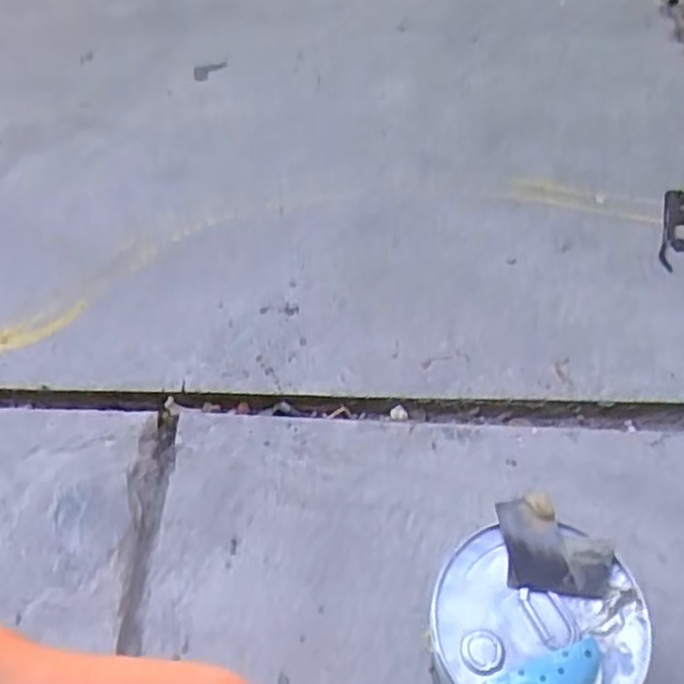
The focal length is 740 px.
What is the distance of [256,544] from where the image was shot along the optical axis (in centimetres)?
135.2

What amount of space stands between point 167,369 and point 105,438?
18.7 centimetres

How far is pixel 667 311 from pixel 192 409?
1.022m

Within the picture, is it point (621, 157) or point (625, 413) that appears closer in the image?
point (625, 413)

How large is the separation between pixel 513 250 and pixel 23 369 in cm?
111.1

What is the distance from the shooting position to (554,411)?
147.3 centimetres

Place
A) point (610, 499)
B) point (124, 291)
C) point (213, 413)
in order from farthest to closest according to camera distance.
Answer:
point (124, 291) > point (213, 413) > point (610, 499)

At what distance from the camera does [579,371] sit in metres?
1.505

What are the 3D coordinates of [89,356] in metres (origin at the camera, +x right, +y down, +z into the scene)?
(-0.548, 0.032, 1.613)

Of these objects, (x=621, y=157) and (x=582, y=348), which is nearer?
(x=582, y=348)

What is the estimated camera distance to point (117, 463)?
4.824ft

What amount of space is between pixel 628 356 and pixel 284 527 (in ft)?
2.550

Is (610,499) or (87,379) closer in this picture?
(610,499)

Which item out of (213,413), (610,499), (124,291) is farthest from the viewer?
(124,291)

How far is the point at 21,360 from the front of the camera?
1.609 metres

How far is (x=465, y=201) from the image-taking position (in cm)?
179.0

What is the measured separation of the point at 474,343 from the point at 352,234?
0.431 metres

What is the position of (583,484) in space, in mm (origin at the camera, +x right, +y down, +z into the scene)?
(455, 269, 1392)

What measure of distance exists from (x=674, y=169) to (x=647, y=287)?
1.233 ft

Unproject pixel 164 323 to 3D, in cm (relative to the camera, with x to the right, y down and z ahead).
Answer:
(-39.1, -4.1, 164.0)

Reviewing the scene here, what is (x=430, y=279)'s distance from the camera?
63.17 inches

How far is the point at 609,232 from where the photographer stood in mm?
1699

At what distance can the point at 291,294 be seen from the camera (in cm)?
165.7
